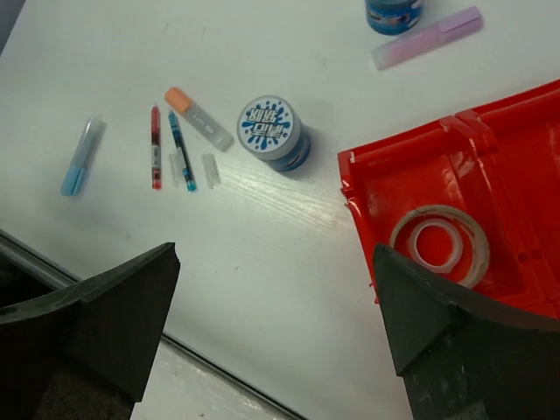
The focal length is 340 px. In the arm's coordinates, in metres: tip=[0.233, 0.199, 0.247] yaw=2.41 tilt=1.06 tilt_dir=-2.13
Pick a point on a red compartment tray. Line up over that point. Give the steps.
Red compartment tray: at (485, 161)
Where the gripper would land: (347, 258)
Offset right in the picture ≈ 0.124 m
Offset up in the picture ≈ 0.076 m
Picture right, in the arm's axes = (cos(yaw), sin(yaw)) = (cos(2.41), sin(2.41)) = (-0.744, 0.668)
Picture up, in the arm's axes = (-sin(yaw), cos(yaw)) = (-0.668, -0.744)
Move = offset right × picture right + offset up × picture up = 0.124 × (-0.744, 0.668) + 0.076 × (-0.668, -0.744) = (-0.143, 0.026) m
Target = tip + move = (0.233, 0.199) + (-0.143, 0.026) = (0.090, 0.225) m
Distance to move = √((-0.143)² + 0.026²) = 0.145 m
Lined up before moving (within 0.02 m)? 0.145 ≥ 0.02, so no
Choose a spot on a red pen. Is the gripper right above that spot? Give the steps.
Red pen: at (156, 131)
Where the gripper would land: (347, 258)
Offset right in the picture ≈ -0.249 m
Offset up in the picture ≈ 0.170 m
Picture right, in the arm's axes = (cos(yaw), sin(yaw)) = (cos(2.41), sin(2.41)) = (-0.744, 0.668)
Picture up, in the arm's axes = (-sin(yaw), cos(yaw)) = (-0.668, -0.744)
Move = offset right × picture right + offset up × picture up = -0.249 × (-0.744, 0.668) + 0.170 × (-0.668, -0.744) = (0.072, -0.293) m
Target = tip + move = (0.233, 0.199) + (0.072, -0.293) = (0.305, -0.094) m
Distance to move = √(0.072² + (-0.293)²) = 0.302 m
Lined up (within 0.02 m)? 0.302 ≥ 0.02, so no
